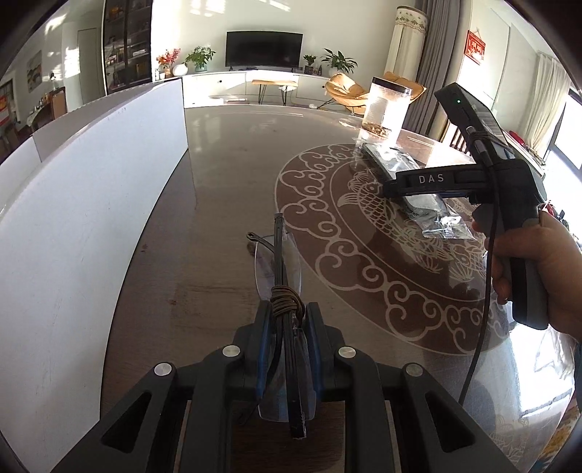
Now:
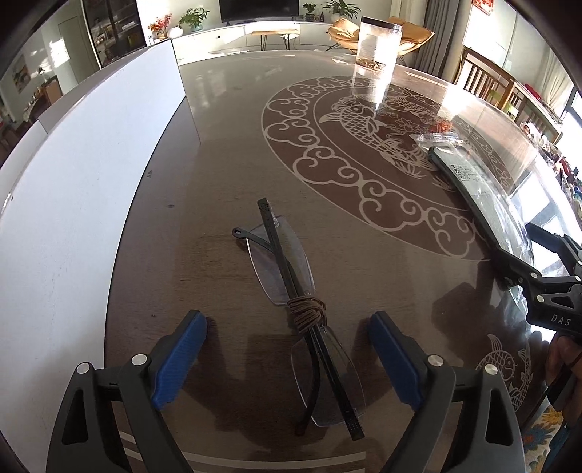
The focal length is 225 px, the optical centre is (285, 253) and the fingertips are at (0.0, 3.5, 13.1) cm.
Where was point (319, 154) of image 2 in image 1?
[342, 250]
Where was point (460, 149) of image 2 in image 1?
[469, 233]
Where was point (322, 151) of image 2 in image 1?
[345, 245]
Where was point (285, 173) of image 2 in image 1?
[307, 274]
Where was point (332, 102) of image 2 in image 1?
[347, 179]
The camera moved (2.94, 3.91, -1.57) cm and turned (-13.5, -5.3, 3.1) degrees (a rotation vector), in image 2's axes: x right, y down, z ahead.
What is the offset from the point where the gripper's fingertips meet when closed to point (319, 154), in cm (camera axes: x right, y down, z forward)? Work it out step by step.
Same point in image 1: (342, 250)
Lens distortion: small
Corrected for the turn = (342, 250) rotated by (13.5, 5.3, -3.1) degrees = (365, 191)
Parallax in x = 365 - 319 = 46 px
Pixels from centre = 365 - 285 = 80 px
Depth = (focal length * move right - pixels from centre * move ahead) / parallax = (225 * 2.94 - 80 * (-1.57)) / 46 = (661.5 - (-125.6)) / 46 = 787.1 / 46 = 17.1 cm
Right of the camera ~ 2.8 cm
Down from the camera ~ -8.1 cm
Offset = (right, down, depth) - fingertips = (2.8, -8.1, 17.1) - (0.0, 3.5, 13.1) = (2.8, -11.6, 4.0) cm
Between the fingers? no
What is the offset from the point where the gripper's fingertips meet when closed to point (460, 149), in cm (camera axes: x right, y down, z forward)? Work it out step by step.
Same point in image 1: (469, 233)
Lens distortion: large, but it has little effect on this depth
Corrected for the turn = (469, 233) rotated by (13.5, 5.3, -3.1) degrees = (516, 161)
Parallax in x = 516 - 460 = 56 px
Pixels from centre = 516 - 285 = 231 px
Depth = (focal length * move right - pixels from centre * move ahead) / parallax = (225 * 2.94 - 231 * (-1.57)) / 56 = (661.5 - (-362.67)) / 56 = 1024.17 / 56 = 18.3 cm
Right of the camera ~ 20.6 cm
Down from the camera ~ -12.3 cm
Offset = (right, down, depth) - fingertips = (20.6, -12.3, 18.3) - (0.0, 3.5, 13.1) = (20.6, -15.8, 5.2) cm
Between the fingers? no
